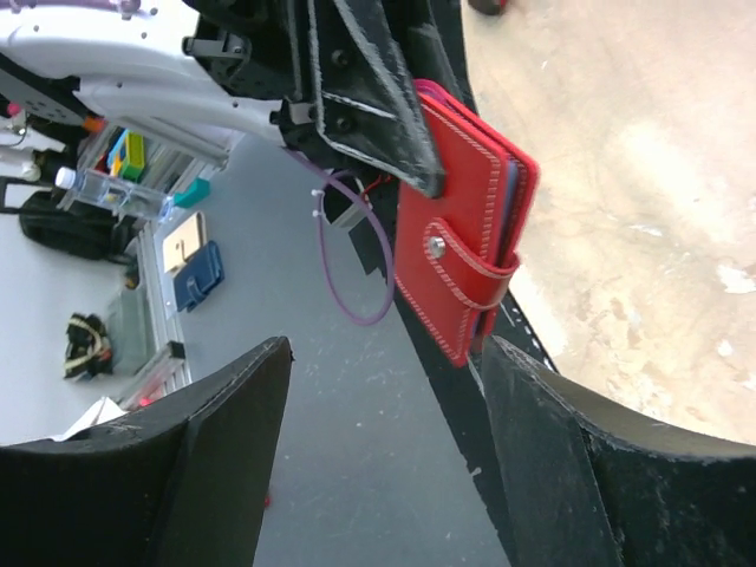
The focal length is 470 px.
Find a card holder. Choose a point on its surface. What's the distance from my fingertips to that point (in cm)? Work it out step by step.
Where the fingertips would meet: pixel (382, 346), depth ≈ 14.9 cm
Card holder: pixel (455, 278), depth ≈ 18.7 cm
Forward = object depth - fingertip depth = 18.7 - 14.9 = 3.8 cm
Right of the fingertips ≈ 2.9 cm
Down from the fingertips ≈ -2.3 cm
Straight-line distance = sqrt(forward^2 + right^2 + down^2) = sqrt(3.8^2 + 2.9^2 + (-2.3)^2) = 5.3 cm
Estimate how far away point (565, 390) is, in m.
0.097
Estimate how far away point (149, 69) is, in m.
0.361
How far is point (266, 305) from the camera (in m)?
0.635
